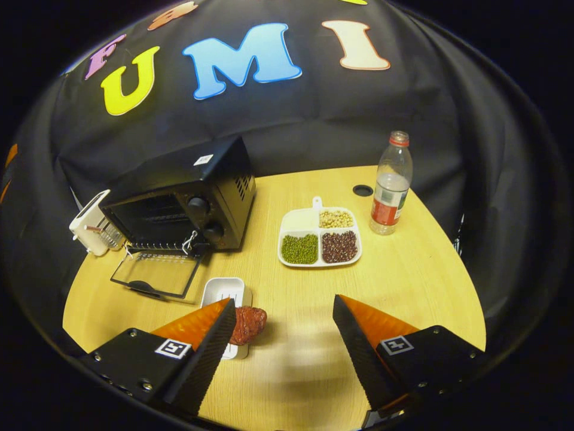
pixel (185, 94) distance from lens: 41.4 cm.
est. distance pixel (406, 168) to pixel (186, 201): 35.4 cm.
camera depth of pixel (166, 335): 7.1 cm.
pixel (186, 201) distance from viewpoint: 28.7 cm.
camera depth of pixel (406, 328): 7.8 cm.
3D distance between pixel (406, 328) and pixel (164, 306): 40.8 cm.
